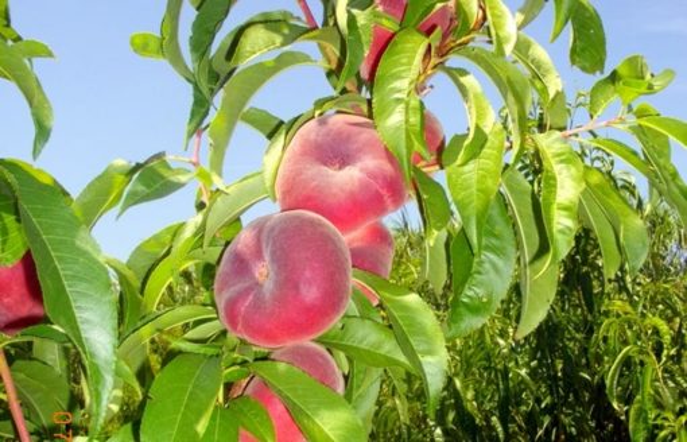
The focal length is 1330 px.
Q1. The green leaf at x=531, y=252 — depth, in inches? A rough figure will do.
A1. Roughly 29 inches

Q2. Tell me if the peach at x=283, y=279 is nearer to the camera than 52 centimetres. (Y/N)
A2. N

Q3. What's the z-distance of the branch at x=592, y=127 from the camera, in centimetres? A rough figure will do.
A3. Roughly 73 centimetres

